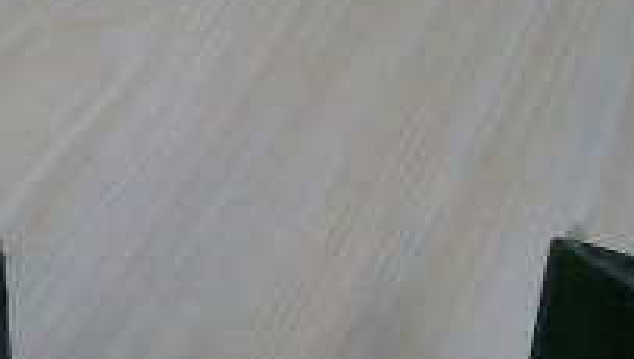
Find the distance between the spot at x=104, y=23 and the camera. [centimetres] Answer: approx. 19.1 centimetres
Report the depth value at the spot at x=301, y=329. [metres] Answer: approx. 0.147 metres
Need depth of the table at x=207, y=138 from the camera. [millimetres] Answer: approx. 173 millimetres
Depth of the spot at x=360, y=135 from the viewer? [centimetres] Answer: approx. 18.2 centimetres
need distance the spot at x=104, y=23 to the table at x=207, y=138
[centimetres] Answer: approx. 5.1 centimetres
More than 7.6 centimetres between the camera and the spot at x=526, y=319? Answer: yes
